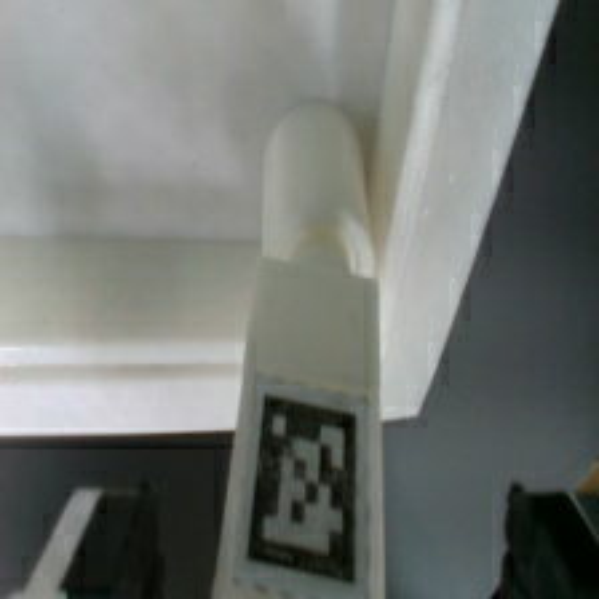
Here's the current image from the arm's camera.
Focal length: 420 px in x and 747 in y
straight-line distance the leg near x=316, y=402 to pixel x=557, y=431: 20.1cm.
closest to lens, pixel x=554, y=303 or the leg near x=316, y=402: The leg near x=316, y=402.
distance from camera to pixel x=17, y=394: 13.8cm.
more distant: pixel x=351, y=212 or pixel x=271, y=554: Pixel x=351, y=212.
straight-line distance pixel x=86, y=143 to pixel x=351, y=212: 8.4cm.
viewer distance to pixel x=86, y=143: 13.2cm.
pixel x=557, y=431 z-depth: 23.5cm.
